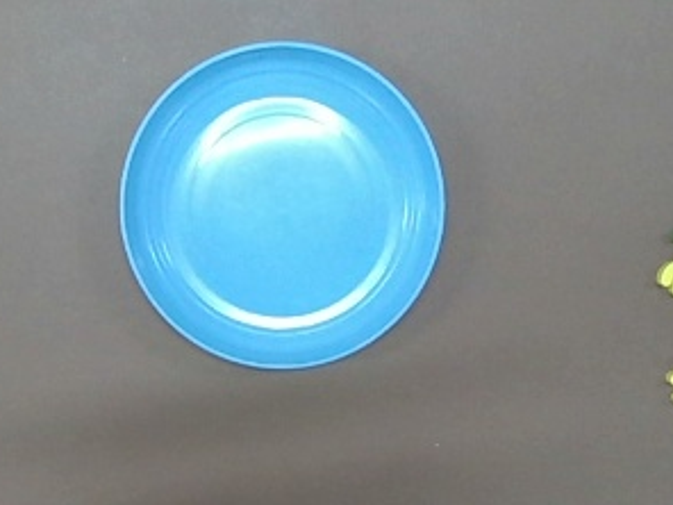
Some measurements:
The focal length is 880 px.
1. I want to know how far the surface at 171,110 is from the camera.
21.2 inches
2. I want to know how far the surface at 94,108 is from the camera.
21.5 inches
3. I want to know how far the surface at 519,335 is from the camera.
23.0 inches
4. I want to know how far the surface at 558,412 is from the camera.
23.3 inches
